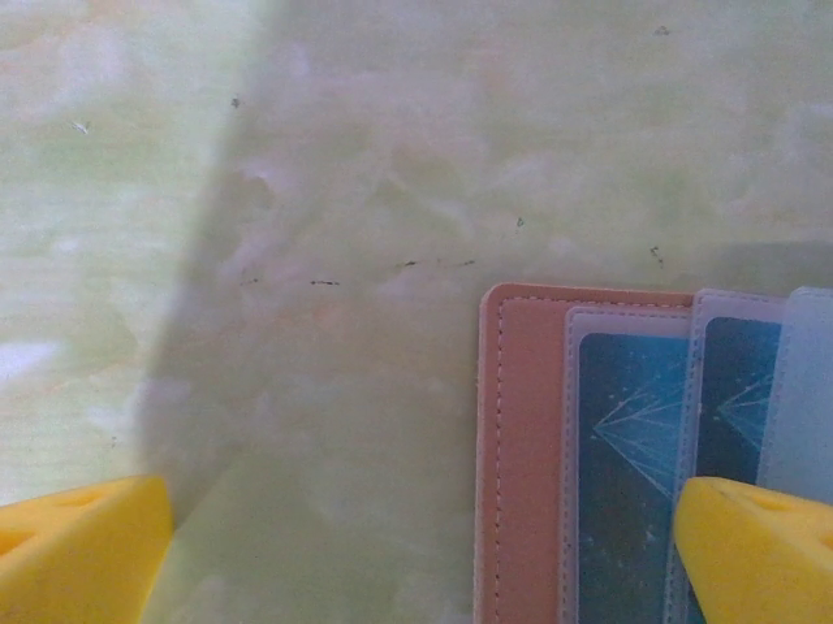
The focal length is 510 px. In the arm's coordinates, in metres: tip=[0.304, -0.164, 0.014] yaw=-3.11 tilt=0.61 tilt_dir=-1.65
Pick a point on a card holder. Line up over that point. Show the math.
Card holder: pixel (518, 442)
Spot straight below the gripper: (421, 467)
Offset right in the picture ≈ 0.019 m
Offset up in the picture ≈ 0.004 m
Picture right, in the arm's axes = (cos(yaw), sin(yaw)) = (cos(-3.11), sin(-3.11)) = (-1.000, -0.032)
Picture up, in the arm's axes = (-sin(yaw), cos(yaw)) = (0.032, -1.000)
Move = offset right * picture right + offset up * picture up = 0.019 * (-1.000, -0.032) + 0.004 * (0.032, -1.000) = (-0.019, -0.005) m
Target = tip + move = (0.304, -0.164) + (-0.019, -0.005) = (0.285, -0.169) m
Distance to move = sqrt((-0.019)^2 + (-0.005)^2) = 0.01965 m
Lined up before the move (within 0.02 m)? 0.01965 < 0.02, so yes
